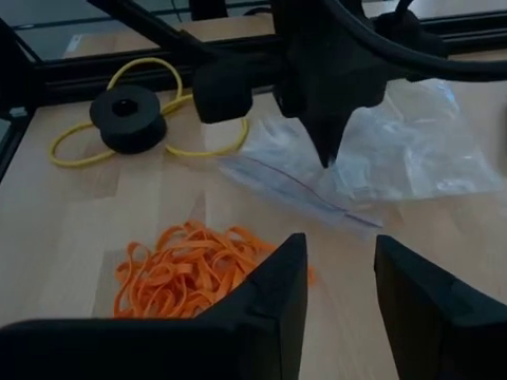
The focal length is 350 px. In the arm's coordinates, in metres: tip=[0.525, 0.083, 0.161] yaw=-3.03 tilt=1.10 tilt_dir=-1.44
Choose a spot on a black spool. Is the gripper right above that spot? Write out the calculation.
Black spool: pixel (125, 111)
Spot straight below the gripper: (330, 379)
Error right in the image: about -0.202 m
Error up in the image: about 0.241 m
Image right, in the arm's axes = (cos(yaw), sin(yaw)) = (cos(-3.03), sin(-3.03)) = (-0.994, -0.111)
Image up, in the arm's axes = (-sin(yaw), cos(yaw)) = (0.111, -0.994)
Move = error right * image right + error up * image up = -0.202 * (-0.994, -0.111) + 0.241 * (0.111, -0.994) = (0.228, -0.217) m
Goal = tip + move = (0.525, 0.083) + (0.228, -0.217) = (0.753, -0.134) m
Length of the move = sqrt(0.228^2 + (-0.217)^2) = 0.315 m
Lined up (within 0.02 m)? 0.315 >= 0.02, so no
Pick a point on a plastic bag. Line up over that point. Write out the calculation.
Plastic bag: pixel (411, 157)
Spot straight below the gripper: (330, 379)
Error right in the image: about 0.091 m
Error up in the image: about 0.197 m
Image right, in the arm's axes = (cos(yaw), sin(yaw)) = (cos(-3.03), sin(-3.03)) = (-0.994, -0.111)
Image up, in the arm's axes = (-sin(yaw), cos(yaw)) = (0.111, -0.994)
Move = error right * image right + error up * image up = 0.091 * (-0.994, -0.111) + 0.197 * (0.111, -0.994) = (-0.069, -0.206) m
Goal = tip + move = (0.525, 0.083) + (-0.069, -0.206) = (0.456, -0.123) m
Length of the move = sqrt((-0.069)^2 + (-0.206)^2) = 0.217 m
Lined up to begin with (within 0.02 m)? 0.217 >= 0.02, so no
